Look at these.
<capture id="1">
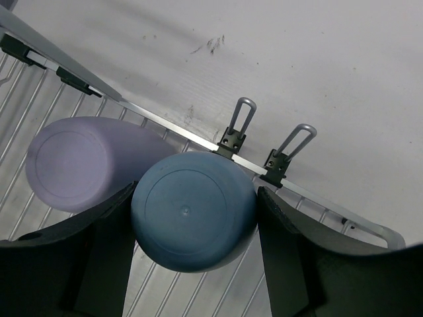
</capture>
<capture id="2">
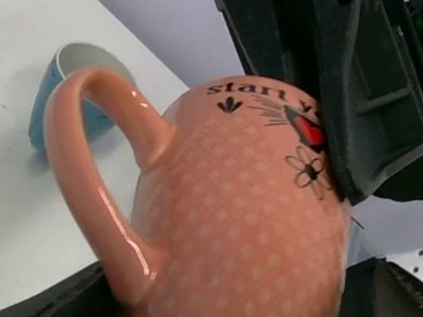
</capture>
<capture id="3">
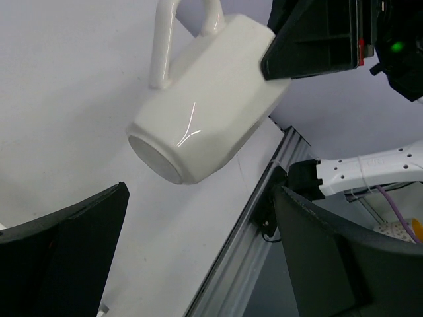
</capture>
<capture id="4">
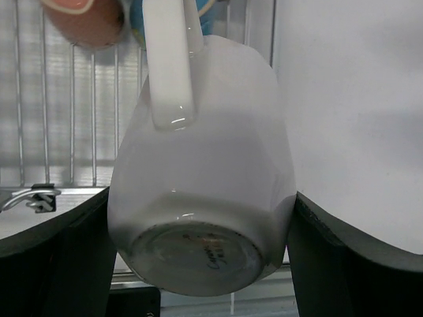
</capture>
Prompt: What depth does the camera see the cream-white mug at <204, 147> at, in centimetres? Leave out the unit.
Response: 10.2

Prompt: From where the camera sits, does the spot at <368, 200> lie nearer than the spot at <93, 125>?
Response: No

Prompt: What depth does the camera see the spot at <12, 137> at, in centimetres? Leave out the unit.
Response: 35.6

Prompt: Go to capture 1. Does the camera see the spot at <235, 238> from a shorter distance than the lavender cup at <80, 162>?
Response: Yes

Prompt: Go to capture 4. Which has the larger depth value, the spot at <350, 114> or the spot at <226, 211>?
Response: spot at <350, 114>

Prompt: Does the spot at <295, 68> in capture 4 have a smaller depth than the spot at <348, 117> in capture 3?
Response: Yes

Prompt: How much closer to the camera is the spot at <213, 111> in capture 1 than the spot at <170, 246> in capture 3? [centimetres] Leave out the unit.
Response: 16.9

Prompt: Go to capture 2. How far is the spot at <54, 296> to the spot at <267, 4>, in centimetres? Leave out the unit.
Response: 13.0

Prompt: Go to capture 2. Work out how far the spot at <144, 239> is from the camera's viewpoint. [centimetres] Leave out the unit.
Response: 12.1

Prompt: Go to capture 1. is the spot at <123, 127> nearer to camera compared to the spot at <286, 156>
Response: Yes

